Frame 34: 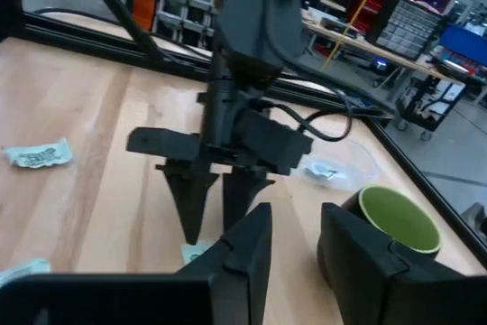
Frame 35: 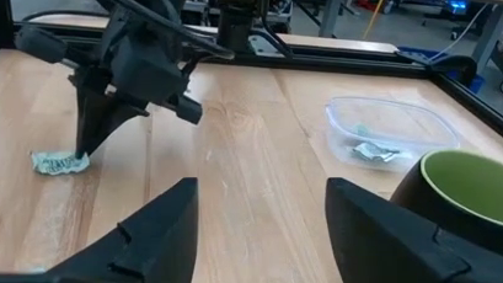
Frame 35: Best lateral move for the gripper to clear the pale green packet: right.
